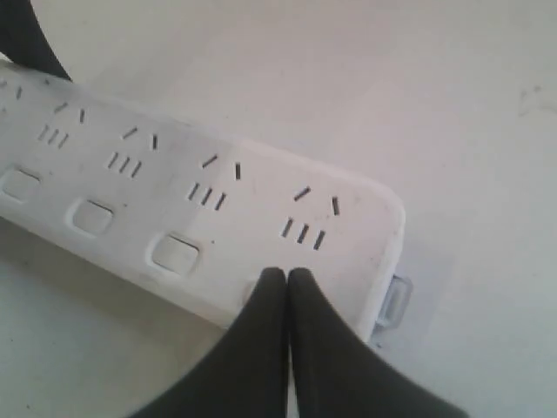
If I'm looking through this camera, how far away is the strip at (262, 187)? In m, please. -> 0.151m
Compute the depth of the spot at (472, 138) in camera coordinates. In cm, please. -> 18.6cm
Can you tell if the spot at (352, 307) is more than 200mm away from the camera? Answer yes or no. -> no
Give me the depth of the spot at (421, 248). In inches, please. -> 6.5in
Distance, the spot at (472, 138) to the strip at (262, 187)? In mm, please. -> 99mm
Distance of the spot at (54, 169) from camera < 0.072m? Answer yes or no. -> no
